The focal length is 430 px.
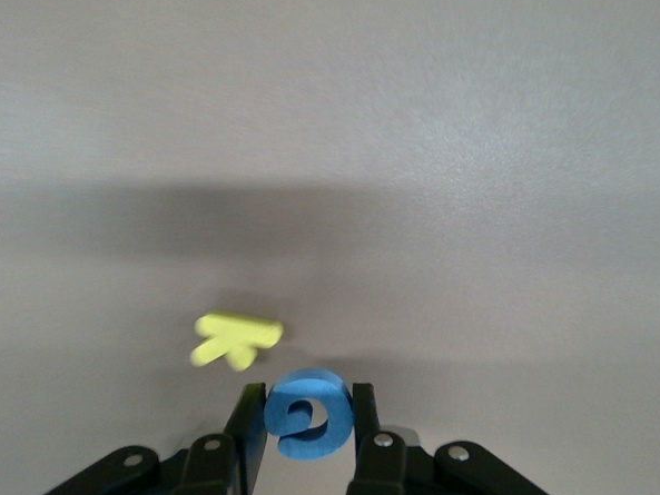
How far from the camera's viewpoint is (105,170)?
175 millimetres

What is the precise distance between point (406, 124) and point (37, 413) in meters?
0.20

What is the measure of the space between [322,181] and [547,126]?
0.09 meters

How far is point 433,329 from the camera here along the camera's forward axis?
0.18 metres

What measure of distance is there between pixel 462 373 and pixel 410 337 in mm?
28

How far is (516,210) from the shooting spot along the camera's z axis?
0.564 feet

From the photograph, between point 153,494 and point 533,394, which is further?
point 533,394

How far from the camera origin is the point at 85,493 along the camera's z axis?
97 millimetres

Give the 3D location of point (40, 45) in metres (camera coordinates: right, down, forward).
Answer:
(-0.113, -0.079, 0.169)

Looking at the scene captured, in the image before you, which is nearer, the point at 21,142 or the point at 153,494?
the point at 153,494

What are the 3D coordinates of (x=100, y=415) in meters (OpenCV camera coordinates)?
(-0.103, 0.075, 0.192)

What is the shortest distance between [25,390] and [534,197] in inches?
9.23

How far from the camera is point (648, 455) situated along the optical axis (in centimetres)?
18.6

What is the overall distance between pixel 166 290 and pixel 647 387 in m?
0.21

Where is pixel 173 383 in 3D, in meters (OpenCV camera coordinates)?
(-0.069, 0.060, 0.189)

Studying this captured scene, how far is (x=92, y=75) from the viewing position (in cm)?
17.0

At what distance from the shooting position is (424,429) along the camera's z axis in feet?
0.62

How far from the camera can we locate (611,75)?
0.535 ft

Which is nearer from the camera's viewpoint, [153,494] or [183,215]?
[153,494]

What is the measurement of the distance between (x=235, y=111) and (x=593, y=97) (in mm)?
140

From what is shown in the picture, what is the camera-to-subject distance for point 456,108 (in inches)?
6.57
